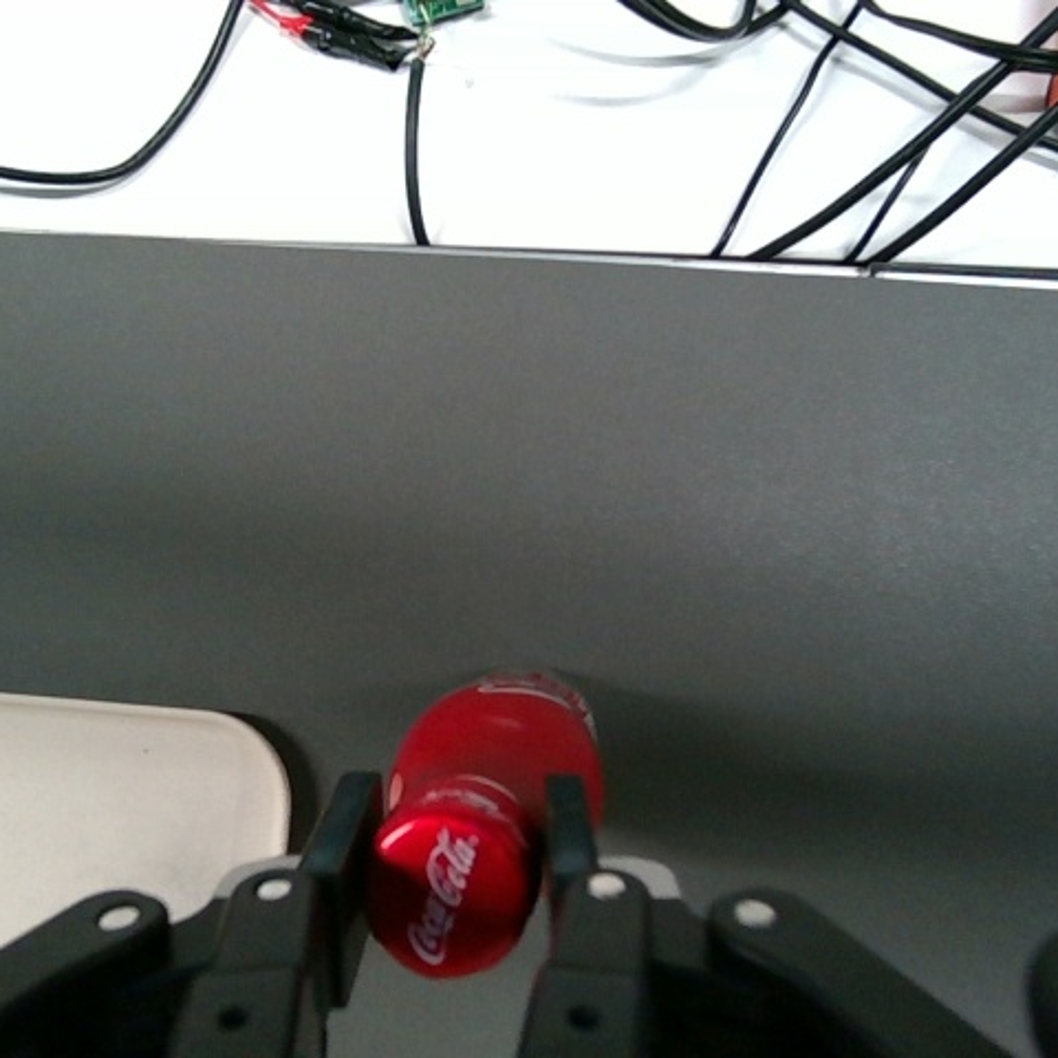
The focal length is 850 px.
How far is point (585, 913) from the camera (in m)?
0.104
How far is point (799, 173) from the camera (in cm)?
33.5
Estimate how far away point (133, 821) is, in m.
0.313
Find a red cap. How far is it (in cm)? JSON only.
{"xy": [455, 882], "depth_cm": 13.0}
